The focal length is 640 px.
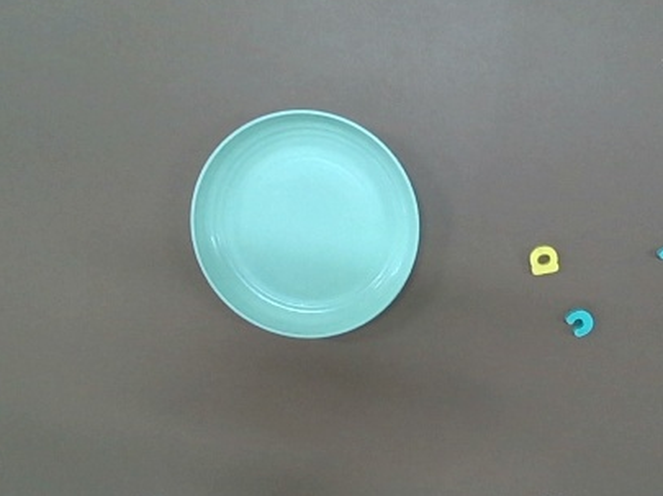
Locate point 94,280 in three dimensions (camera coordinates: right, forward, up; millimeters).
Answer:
(-220, 614, -31)

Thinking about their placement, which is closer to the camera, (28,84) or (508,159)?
(508,159)

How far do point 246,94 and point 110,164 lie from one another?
139 millimetres

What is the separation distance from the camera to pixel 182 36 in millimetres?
562

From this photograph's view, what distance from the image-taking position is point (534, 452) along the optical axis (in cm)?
59.3

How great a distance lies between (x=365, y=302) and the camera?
56.8cm

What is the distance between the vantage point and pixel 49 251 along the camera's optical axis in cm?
61.4

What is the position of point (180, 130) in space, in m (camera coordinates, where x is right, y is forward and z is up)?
(-0.131, 0.578, 0.103)

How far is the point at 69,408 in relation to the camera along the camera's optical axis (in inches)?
25.33

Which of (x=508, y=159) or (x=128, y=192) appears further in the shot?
(x=128, y=192)

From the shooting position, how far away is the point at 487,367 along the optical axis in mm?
583

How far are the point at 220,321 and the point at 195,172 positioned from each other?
139mm

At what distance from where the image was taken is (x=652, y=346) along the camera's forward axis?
560 millimetres

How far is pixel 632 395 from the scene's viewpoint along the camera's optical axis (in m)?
0.57

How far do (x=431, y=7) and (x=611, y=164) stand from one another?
205 mm

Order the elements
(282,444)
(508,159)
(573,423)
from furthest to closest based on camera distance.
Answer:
1. (282,444)
2. (573,423)
3. (508,159)

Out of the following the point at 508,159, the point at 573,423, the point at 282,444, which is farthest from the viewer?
the point at 282,444

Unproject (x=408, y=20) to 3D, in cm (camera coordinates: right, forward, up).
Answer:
(6.5, 53.6, 19.1)

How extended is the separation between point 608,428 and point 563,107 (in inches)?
12.03

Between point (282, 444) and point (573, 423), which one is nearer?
point (573, 423)

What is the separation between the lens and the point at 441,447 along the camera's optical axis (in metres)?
0.60

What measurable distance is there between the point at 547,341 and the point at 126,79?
1.454 ft

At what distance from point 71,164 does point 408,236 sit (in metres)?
0.31
